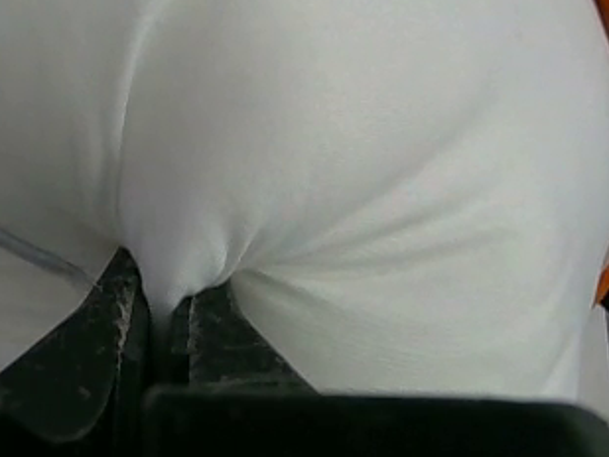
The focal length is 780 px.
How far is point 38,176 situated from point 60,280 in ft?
0.08

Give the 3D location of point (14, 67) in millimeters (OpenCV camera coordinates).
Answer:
(-53, -29, 134)

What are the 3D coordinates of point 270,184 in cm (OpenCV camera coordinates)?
(-0.6, -0.8, 13.5)

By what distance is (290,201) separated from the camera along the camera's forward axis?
13.8 cm

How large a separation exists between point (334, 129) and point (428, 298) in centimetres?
4.3

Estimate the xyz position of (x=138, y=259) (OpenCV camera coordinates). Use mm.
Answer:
(-28, 5, 130)

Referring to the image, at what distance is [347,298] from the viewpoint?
153 millimetres

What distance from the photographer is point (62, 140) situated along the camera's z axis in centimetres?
13.8

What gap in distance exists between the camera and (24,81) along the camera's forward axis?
13.4 cm

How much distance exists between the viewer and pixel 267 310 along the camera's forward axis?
5.69 inches

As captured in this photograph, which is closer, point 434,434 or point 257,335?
point 434,434

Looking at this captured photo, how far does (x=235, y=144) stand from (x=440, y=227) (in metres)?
0.05

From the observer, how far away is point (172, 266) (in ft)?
0.41

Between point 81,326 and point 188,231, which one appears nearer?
point 81,326

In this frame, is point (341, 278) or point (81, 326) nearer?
point (81, 326)

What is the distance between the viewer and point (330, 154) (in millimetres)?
143

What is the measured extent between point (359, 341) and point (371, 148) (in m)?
0.04

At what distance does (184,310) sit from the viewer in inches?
4.31

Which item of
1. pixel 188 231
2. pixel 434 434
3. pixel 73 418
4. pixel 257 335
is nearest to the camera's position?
pixel 434 434

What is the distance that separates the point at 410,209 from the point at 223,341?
72mm

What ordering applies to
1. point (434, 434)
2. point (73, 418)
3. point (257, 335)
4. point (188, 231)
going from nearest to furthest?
1. point (434, 434)
2. point (73, 418)
3. point (257, 335)
4. point (188, 231)

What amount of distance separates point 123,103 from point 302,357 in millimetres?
58

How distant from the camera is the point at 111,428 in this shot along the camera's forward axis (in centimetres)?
7.3
